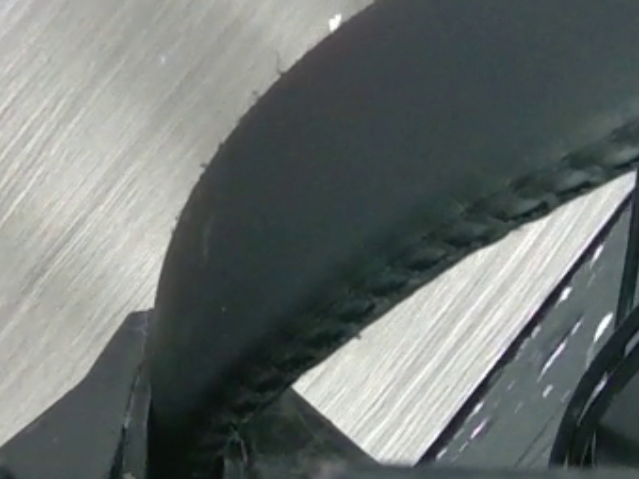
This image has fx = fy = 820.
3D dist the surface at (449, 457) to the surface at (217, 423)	409mm
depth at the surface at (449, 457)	475mm
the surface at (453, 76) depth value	79mm
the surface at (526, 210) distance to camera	73mm
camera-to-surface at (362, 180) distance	79mm
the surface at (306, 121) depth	89mm
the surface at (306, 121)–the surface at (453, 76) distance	17mm
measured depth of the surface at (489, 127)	74mm
